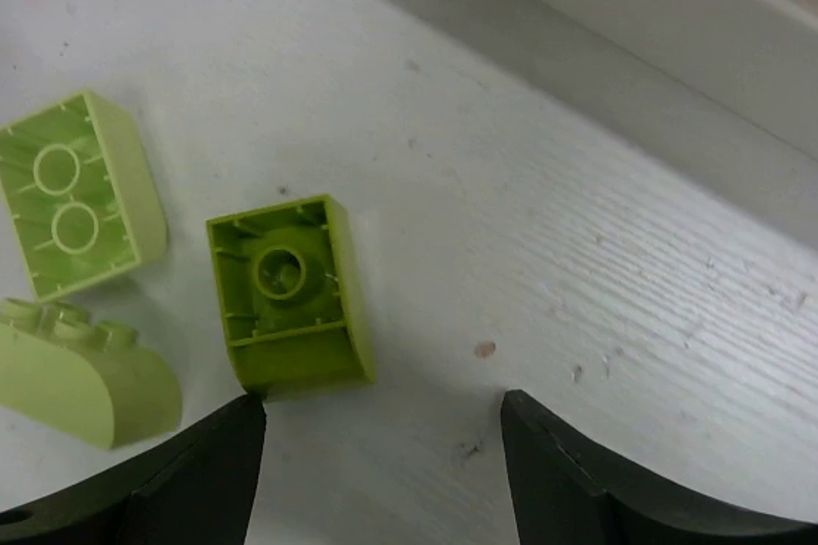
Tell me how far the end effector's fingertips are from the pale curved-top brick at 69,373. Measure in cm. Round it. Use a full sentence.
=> The Euclidean distance from the gripper fingertips to the pale curved-top brick at 69,373 is 7 centimetres.
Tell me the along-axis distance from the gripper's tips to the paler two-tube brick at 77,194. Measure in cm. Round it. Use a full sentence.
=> Moving straight along its axis, the tool tip reaches the level of the paler two-tube brick at 77,194 after 4 centimetres.
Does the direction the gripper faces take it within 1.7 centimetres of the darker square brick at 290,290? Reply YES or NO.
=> NO
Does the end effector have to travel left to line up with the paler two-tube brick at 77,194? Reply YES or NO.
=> YES
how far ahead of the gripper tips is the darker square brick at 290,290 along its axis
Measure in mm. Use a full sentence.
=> The fingertips would come level with the darker square brick at 290,290 after a forward move of 18 millimetres.
